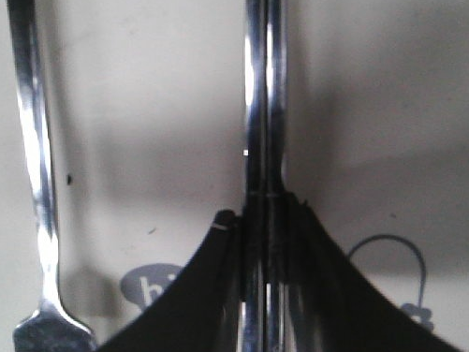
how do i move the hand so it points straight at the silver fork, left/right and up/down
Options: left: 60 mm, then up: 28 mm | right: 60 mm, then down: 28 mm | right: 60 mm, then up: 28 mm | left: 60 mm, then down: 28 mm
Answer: left: 60 mm, then down: 28 mm
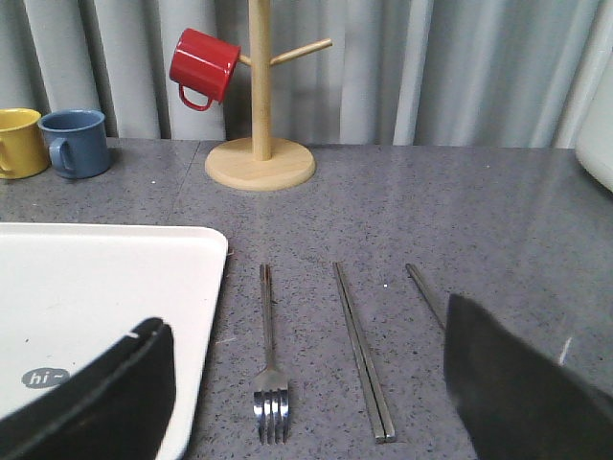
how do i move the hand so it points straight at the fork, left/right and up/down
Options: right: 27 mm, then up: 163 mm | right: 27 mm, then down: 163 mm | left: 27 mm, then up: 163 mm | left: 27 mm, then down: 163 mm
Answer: left: 27 mm, then down: 163 mm
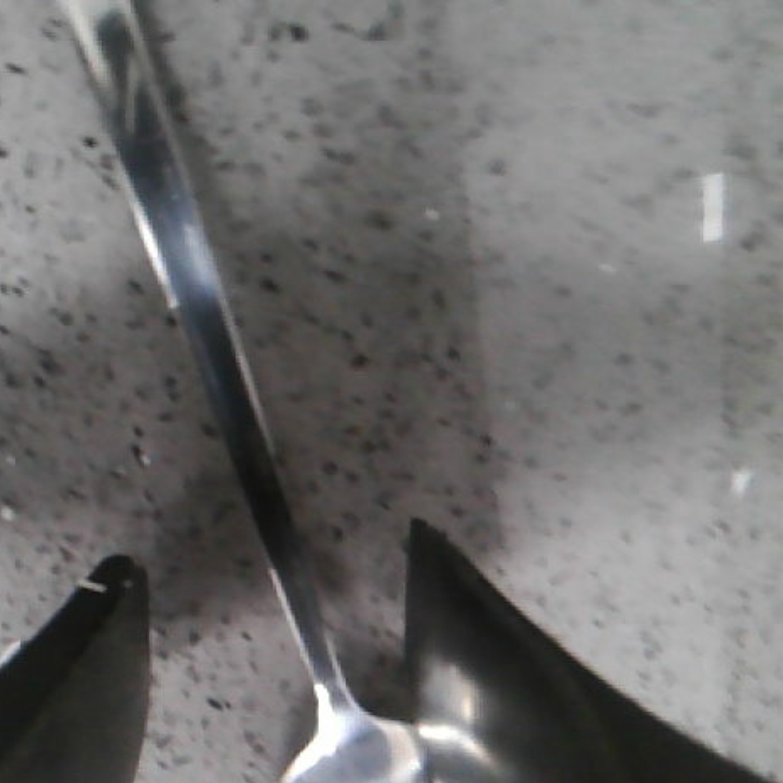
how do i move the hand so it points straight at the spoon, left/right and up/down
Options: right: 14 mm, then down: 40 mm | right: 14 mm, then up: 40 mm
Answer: right: 14 mm, then down: 40 mm
